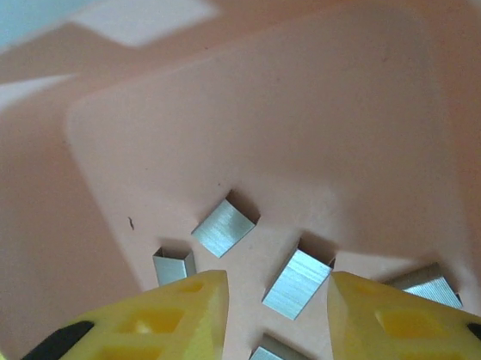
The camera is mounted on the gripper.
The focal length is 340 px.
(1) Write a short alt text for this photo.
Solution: A yellow gripper reaches down over small silvery blocks scattered in a pinkish container.
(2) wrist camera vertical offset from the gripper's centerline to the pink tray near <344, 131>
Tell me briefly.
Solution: Roughly 4.1 cm up.
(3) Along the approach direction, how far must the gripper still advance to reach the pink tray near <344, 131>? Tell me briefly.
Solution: Approx. 1.4 cm.
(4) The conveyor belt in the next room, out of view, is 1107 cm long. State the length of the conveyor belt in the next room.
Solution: The conveyor belt in the next room is 1107 cm long.
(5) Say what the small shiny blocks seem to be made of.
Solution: They seem to be made of metal, perhaps as bundled staples.
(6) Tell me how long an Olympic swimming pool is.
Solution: An Olympic swimming pool is 50 metres long.
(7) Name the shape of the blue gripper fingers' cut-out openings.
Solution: The gripper fingers are yellow, not blue.
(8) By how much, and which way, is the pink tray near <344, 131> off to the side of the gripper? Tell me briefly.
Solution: For the pink tray near <344, 131>: 1.7 cm right.
